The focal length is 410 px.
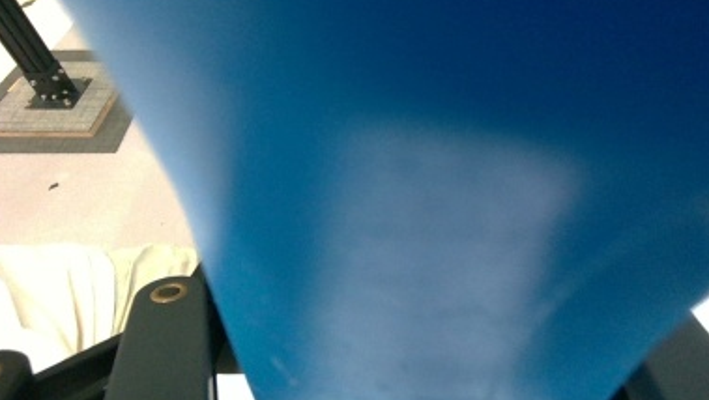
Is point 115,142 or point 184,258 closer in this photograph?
point 184,258

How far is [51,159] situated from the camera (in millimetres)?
1259

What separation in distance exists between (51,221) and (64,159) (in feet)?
0.855

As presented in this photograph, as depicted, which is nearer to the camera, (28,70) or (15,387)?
(15,387)

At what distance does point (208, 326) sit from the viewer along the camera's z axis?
7.2 centimetres

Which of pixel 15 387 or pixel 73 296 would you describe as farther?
pixel 73 296

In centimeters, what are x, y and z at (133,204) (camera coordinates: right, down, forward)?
(-63.5, 1.4, 114.1)

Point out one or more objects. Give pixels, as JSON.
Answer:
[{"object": "blue bottle", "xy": [429, 204]}]

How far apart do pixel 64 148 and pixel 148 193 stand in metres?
0.401

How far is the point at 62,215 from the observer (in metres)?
1.114

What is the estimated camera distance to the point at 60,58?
5.286 feet

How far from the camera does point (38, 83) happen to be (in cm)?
138.7

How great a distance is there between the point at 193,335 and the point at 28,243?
4.254 feet

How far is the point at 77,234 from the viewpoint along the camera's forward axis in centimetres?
106.8

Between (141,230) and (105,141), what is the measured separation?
45.2 cm

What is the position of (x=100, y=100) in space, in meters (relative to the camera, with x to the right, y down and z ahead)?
(-0.924, -0.363, 1.428)

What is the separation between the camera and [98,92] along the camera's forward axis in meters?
1.455

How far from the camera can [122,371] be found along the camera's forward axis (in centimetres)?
6.0
